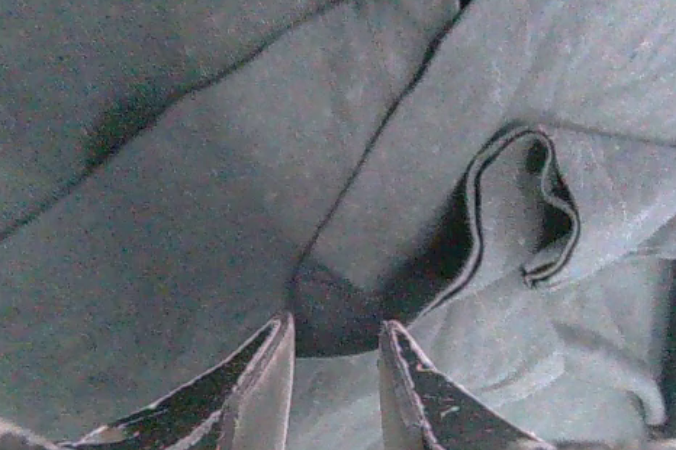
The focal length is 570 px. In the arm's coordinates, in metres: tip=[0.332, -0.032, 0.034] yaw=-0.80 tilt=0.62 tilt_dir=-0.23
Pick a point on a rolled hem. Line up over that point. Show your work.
Rolled hem: at (527, 209)
Spot straight below the gripper: (321, 315)
Error right in the image ~ 0.061 m
Error up in the image ~ 0.021 m
Image right, in the arm's axes = (cos(yaw), sin(yaw)) = (cos(-0.80), sin(-0.80)) = (0.697, -0.717)
Image up, in the arm's axes = (-sin(yaw), cos(yaw)) = (0.717, 0.697)
Move = error right * image right + error up * image up = 0.061 * (0.697, -0.717) + 0.021 * (0.717, 0.697) = (0.058, -0.029) m
Target = tip + move = (0.332, -0.032) + (0.058, -0.029) = (0.390, -0.061) m
Distance to move = sqrt(0.058**2 + (-0.029)**2) = 0.065 m
Lined up to begin with (within 0.02 m)? 0.065 >= 0.02, so no
